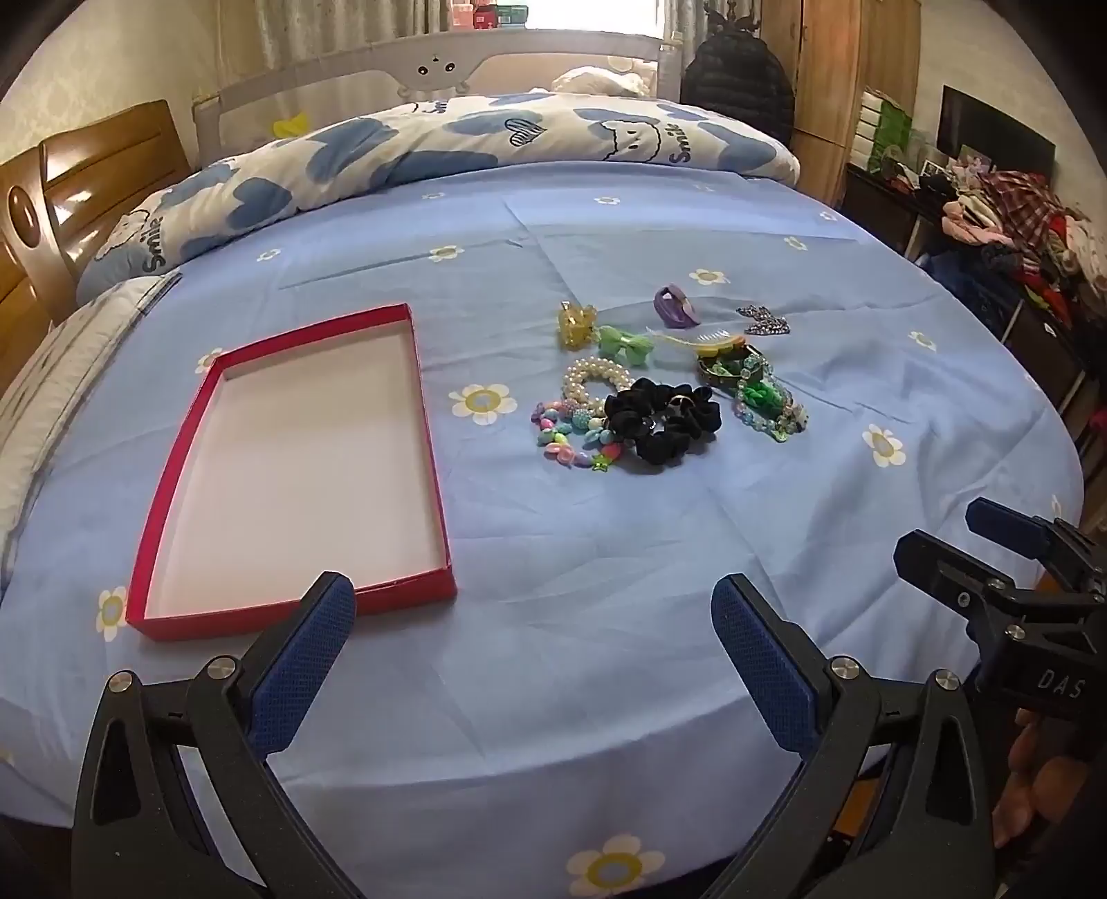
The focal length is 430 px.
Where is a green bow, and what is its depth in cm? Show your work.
Position in the image: (619, 344)
Edges: (597, 339), (648, 353)
Size in the image = √((648 − 597)² + (353 − 339)²) = 53 px
Actual size ≈ 4.5 cm
Distance from the camera = focal length × actual size ÷ size in the image = 430 × 4.5 ÷ 53 = 36.5 cm
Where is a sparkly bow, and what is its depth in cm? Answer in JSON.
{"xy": [761, 321], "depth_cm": 40.1}
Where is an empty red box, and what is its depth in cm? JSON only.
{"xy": [407, 346], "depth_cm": 36.8}
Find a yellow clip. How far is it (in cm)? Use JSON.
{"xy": [575, 325], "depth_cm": 35.2}
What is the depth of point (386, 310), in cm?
37.5
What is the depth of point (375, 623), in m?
0.196
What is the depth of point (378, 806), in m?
0.129
